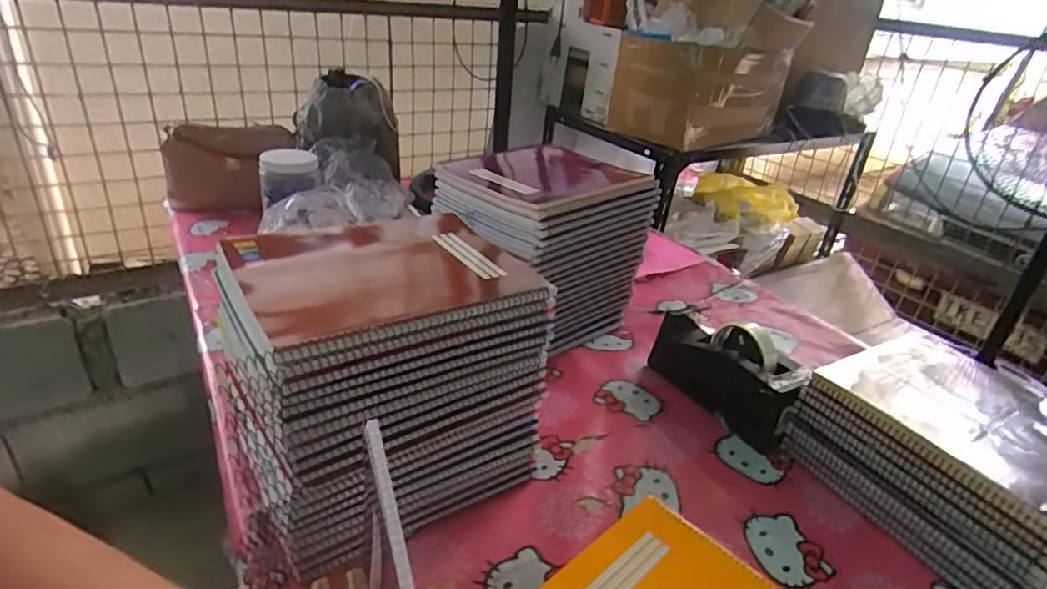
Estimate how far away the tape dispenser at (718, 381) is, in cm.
73.6
